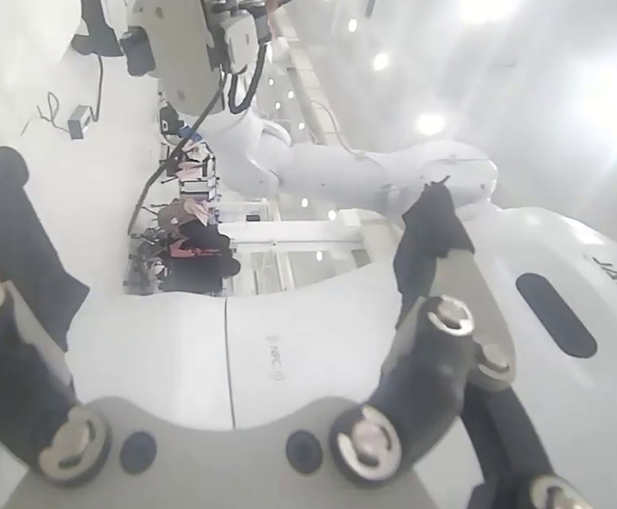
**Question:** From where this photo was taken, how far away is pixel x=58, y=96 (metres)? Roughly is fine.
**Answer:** Estimated at 1.77 metres.

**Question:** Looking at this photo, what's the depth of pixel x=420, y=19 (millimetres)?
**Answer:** Approximately 4824 millimetres.

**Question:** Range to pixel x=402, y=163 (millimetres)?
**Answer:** Approximately 547 millimetres.

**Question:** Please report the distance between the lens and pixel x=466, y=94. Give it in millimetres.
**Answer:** That's 4694 millimetres.

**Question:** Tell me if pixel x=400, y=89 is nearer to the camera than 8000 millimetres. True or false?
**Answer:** true

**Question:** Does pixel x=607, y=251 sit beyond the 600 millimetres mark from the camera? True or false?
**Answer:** false

